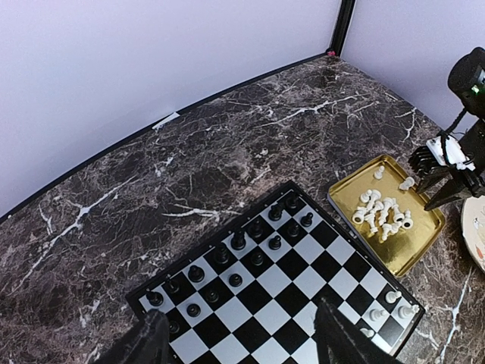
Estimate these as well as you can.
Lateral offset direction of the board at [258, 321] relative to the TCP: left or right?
Right, as far as I can tell.
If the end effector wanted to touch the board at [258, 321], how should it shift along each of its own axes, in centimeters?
You'd move 2.3 cm right, 16.4 cm down and 11.6 cm forward.
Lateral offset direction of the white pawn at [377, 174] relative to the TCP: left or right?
Right, as far as I can tell.
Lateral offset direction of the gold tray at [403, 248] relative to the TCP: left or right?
Right, as far as I can tell.
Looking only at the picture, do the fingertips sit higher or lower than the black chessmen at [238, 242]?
In the picture, the fingertips appear lower than the black chessmen at [238, 242].
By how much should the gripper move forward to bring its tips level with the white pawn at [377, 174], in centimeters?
31.4 cm forward.
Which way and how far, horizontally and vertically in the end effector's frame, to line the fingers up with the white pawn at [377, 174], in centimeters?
You'd move 24.1 cm right and 6.4 cm down.
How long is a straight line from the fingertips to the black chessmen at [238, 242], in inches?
It measures 8.5 in.
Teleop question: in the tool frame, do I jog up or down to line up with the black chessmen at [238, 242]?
It's down in the gripper's frame.
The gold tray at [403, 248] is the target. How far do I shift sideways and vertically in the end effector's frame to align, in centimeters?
It's 25.2 cm right and 13.9 cm down.
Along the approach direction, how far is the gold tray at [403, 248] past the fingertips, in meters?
Something like 0.202 m.
